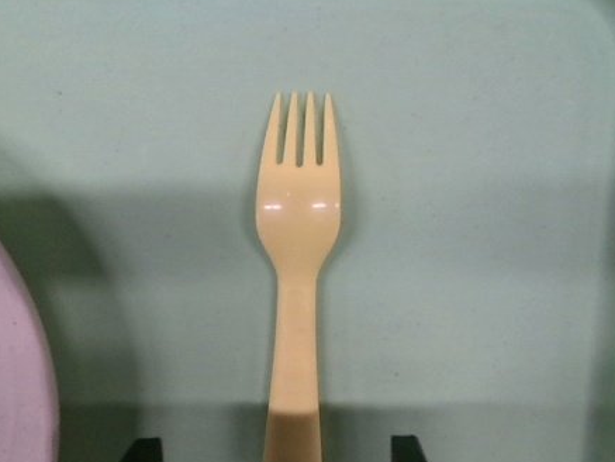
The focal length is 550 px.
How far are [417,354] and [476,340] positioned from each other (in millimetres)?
19

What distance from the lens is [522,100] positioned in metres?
0.17

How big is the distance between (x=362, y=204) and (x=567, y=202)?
6.4cm

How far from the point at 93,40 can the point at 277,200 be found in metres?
0.08

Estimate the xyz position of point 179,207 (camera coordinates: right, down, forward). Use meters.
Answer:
(-0.041, -0.007, 0.175)

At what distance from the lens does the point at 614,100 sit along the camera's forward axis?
16.7cm

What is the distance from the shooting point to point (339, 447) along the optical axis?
177 millimetres

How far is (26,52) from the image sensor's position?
0.17m

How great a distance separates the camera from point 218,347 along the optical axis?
0.18 m

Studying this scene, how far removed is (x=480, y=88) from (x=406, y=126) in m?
0.03

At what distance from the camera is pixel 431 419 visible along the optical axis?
0.17 meters

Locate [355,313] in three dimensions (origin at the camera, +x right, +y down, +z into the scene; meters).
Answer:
(0.015, 0.027, 0.174)

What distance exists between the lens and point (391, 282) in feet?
0.57

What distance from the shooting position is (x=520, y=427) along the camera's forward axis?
17.4cm

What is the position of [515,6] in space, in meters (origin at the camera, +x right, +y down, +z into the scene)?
(0.063, -0.068, 0.166)

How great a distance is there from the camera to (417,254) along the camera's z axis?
17.2cm

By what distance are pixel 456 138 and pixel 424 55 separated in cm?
2.7

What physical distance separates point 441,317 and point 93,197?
0.387 feet
